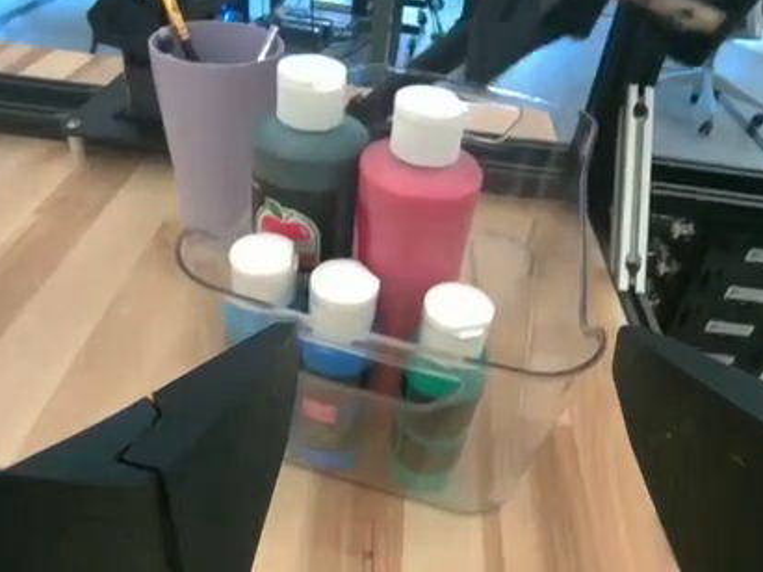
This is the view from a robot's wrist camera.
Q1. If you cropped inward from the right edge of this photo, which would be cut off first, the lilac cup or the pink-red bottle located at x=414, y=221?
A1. the pink-red bottle

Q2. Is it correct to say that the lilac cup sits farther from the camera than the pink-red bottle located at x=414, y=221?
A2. yes

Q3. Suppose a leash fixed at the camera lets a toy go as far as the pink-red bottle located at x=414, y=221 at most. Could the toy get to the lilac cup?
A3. no

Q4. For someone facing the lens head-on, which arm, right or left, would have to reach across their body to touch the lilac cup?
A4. left

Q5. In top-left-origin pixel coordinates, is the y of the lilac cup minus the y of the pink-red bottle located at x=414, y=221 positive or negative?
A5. negative

